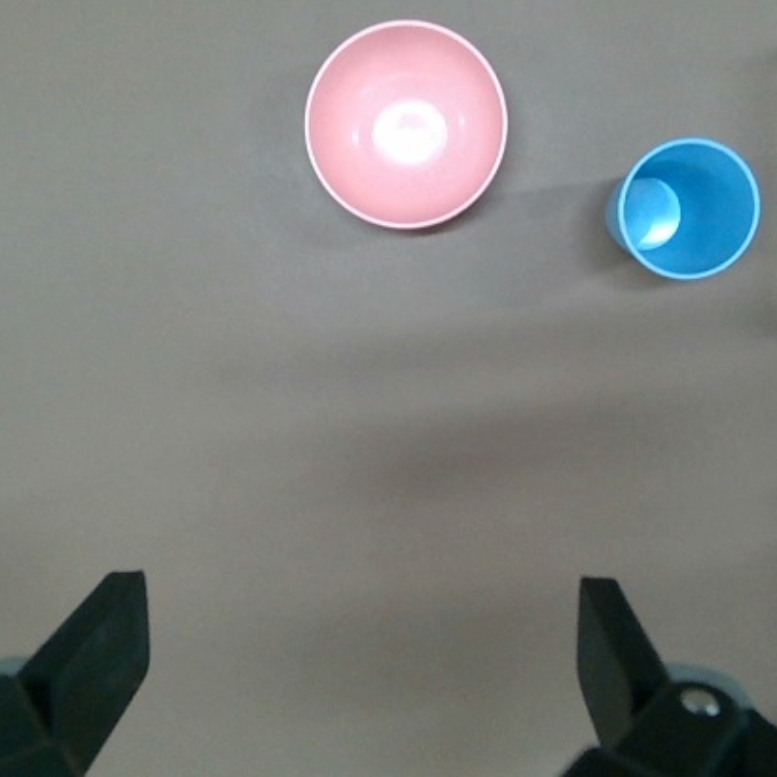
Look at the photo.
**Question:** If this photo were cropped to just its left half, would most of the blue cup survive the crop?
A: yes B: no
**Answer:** B

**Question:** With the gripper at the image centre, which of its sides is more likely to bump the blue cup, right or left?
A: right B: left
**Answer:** A

